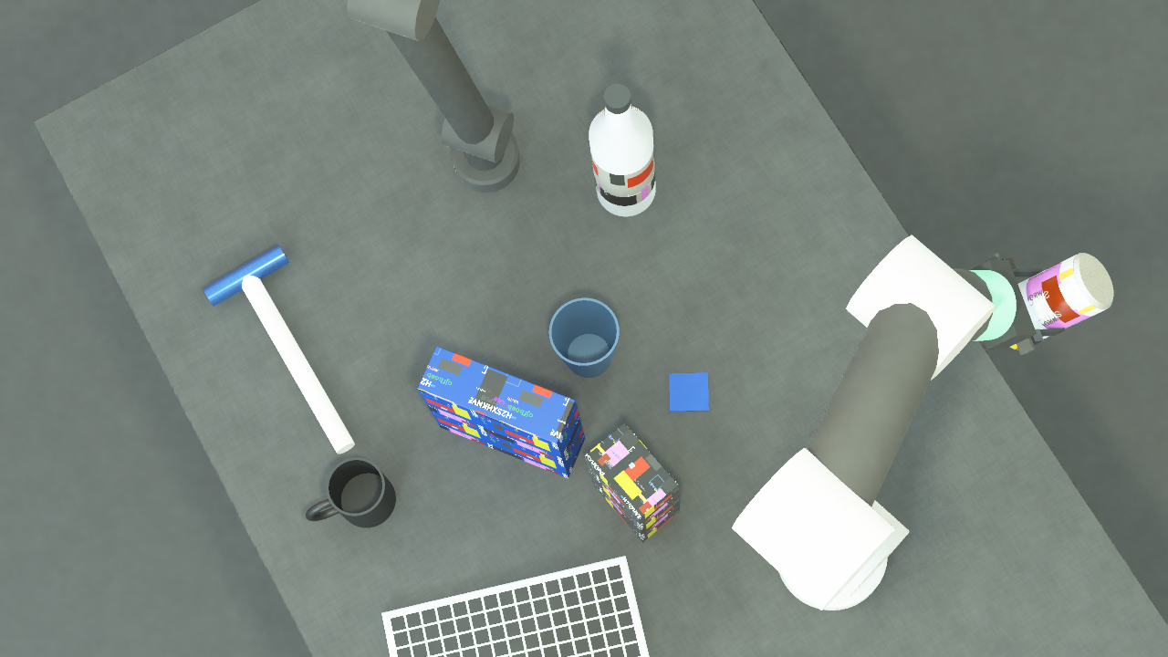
Give the depth of the can @ (1067, 293) relative to the camera. From where the picture was taken, the can @ (1067, 293) is about 6 feet away.
What is the depth value of the hammer @ (282, 338)? The hammer @ (282, 338) lies at roughly 8 feet from the camera.
Answer this for the image: the cup @ (585, 336) closer to the camera than point (940, 265)? (yes/no) No.
depth from camera for the tile @ (689, 391) The tile @ (689, 391) is at a depth of 7 feet.
How much is the distance from point (257, 276) to the can @ (1067, 293)? The distance of point (257, 276) from the can @ (1067, 293) is about 3 feet.
From where the camera stands, is point (180, 582) or point (495, 623) closer? Of the two, point (180, 582) and point (495, 623), the one nearest the camera is point (495, 623).
Point (257, 276) — depth? The estimated depth of point (257, 276) from the camera is 8 feet.
Could you tell me how far apart point (940, 265) and the tile @ (689, 391) really are? The vector from point (940, 265) to the tile @ (689, 391) has a length of 2 feet.
